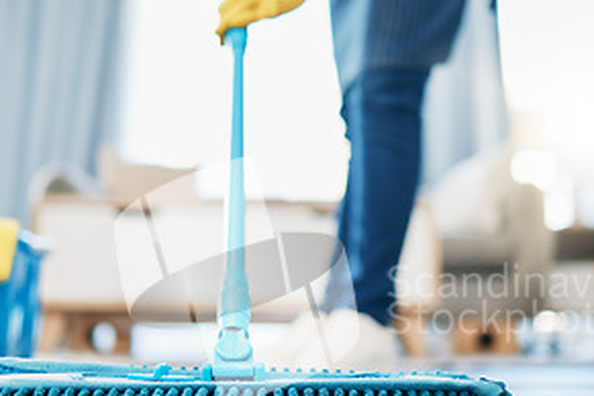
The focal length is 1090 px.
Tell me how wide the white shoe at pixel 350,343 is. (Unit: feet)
0.4 ft
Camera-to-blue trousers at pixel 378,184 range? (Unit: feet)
7.4 ft
